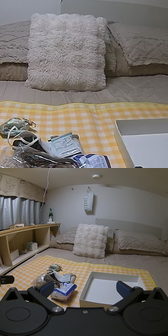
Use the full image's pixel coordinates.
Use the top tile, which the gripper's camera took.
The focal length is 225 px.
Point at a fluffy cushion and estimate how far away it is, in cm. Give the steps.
Pixel: (65, 53)
Edge pixels: (28, 52), (105, 53)
Size in the image = √((105 - 28)² + (53 - 52)²) = 77 px
Real size ≈ 35.2 cm
Depth = focal length · real size / size in the image = 225 · 35.2 / 77 = 102.9 cm
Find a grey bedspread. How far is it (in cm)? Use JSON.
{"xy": [147, 89], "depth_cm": 99.3}
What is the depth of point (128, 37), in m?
1.17
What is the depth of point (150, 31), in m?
1.25
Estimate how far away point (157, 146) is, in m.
0.57
